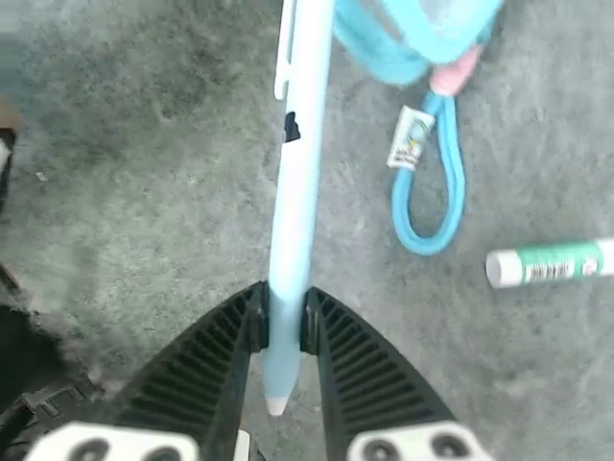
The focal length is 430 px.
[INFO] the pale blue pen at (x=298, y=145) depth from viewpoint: 12.6 cm
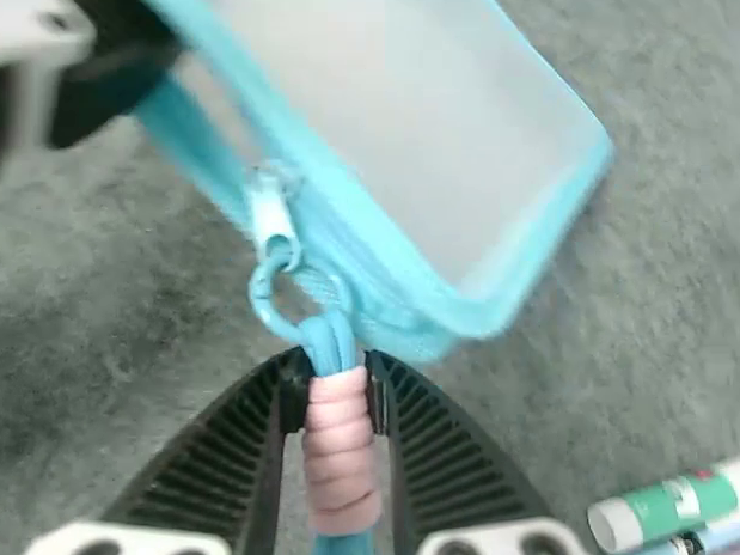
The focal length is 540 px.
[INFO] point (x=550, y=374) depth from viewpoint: 24.7 cm
